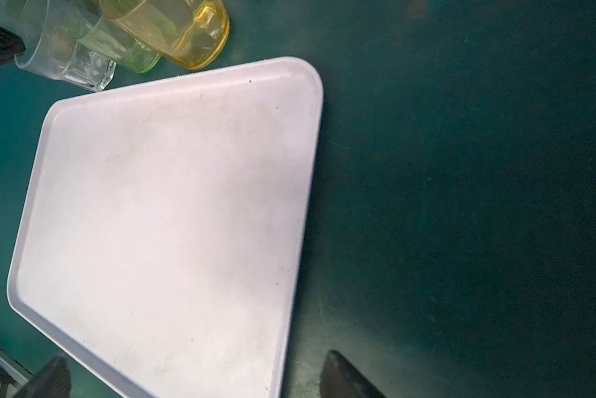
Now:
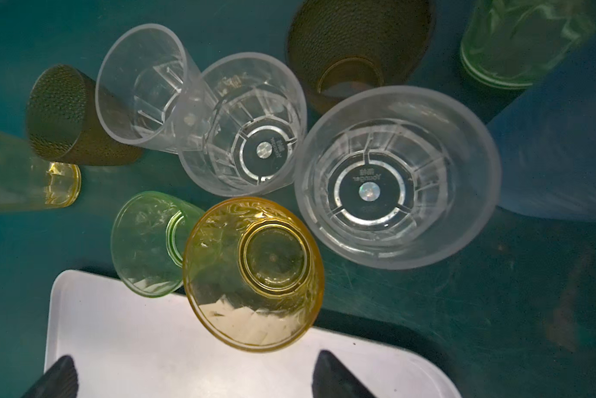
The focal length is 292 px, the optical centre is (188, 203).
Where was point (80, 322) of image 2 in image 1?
[60, 146]
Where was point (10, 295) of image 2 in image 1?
[18, 146]
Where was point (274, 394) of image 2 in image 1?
[186, 148]
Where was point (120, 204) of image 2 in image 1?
hidden
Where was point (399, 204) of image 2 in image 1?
out of view
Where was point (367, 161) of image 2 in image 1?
out of view
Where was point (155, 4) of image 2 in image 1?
out of view
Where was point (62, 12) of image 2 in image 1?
out of view
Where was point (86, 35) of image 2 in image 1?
out of view
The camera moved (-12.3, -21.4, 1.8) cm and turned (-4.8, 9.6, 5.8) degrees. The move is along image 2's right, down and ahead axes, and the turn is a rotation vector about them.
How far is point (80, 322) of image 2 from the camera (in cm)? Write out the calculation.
In image 1: (60, 146)
Lens distortion: small, but non-square pixels can throw off triangulation
Depth ~ 34.1 cm
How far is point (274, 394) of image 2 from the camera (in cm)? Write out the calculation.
In image 1: (186, 148)
Lens distortion: small, but non-square pixels can throw off triangulation
Depth ~ 24.1 cm
